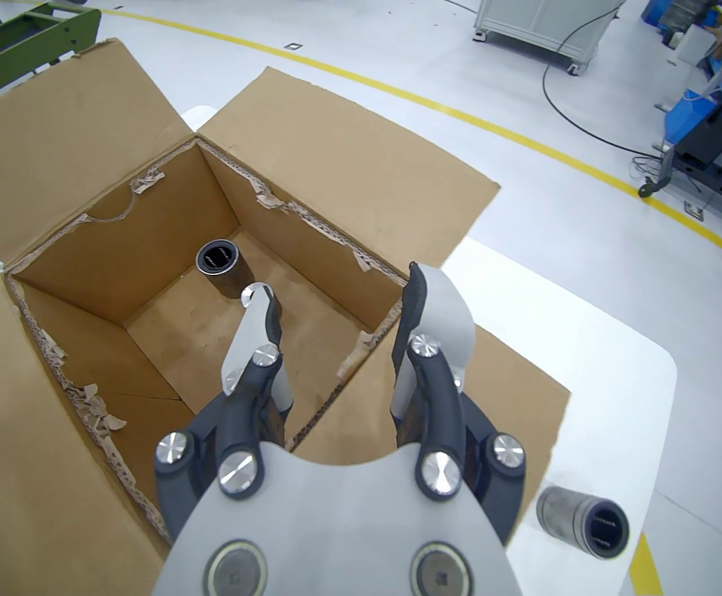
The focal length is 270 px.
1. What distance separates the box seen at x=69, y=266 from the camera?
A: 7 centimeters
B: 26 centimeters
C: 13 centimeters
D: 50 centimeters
B
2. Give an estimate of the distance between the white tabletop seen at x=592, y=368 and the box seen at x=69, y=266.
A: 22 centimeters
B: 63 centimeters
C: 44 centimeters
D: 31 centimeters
B
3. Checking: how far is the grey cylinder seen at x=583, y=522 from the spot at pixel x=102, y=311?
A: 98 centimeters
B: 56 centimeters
B
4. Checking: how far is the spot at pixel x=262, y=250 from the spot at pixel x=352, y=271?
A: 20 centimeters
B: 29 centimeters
A
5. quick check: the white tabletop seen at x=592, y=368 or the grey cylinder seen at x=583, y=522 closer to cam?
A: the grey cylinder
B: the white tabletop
A
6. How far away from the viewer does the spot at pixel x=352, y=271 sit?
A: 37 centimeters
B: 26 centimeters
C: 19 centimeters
B
